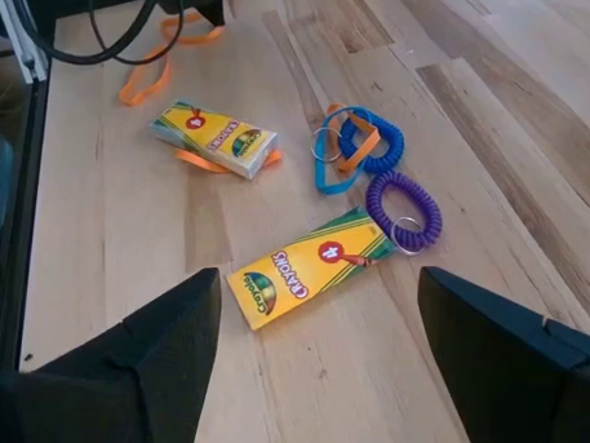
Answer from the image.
The photo places the purple coil at (x=416, y=240) at a depth of 26 cm.
The width across the yellow crayon box at (x=284, y=279) works out to 4 cm.
Measured along its longest side, the yellow crayon box at (x=284, y=279) is about 10 cm.
The photo places the yellow crayon box at (x=284, y=279) at a depth of 24 cm.
